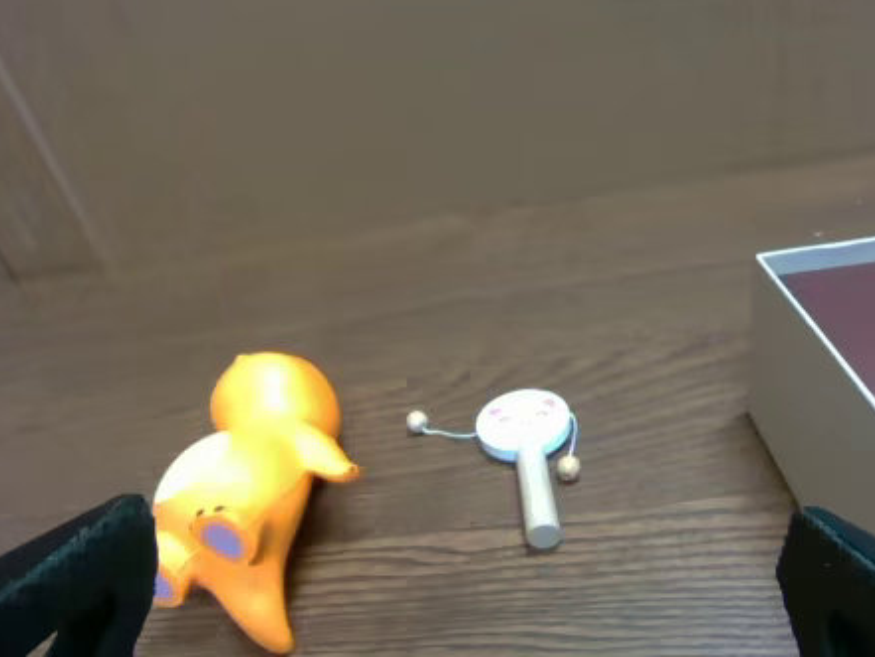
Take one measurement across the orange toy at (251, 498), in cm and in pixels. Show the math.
Physical span ≈ 11.3 cm
Endpoints: (215, 594), (304, 359)
Apparent span = √((304 − 215)² + (594 − 359)²) = 251 px
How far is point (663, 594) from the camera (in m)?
0.253
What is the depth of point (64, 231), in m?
0.629
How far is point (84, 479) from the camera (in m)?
0.379
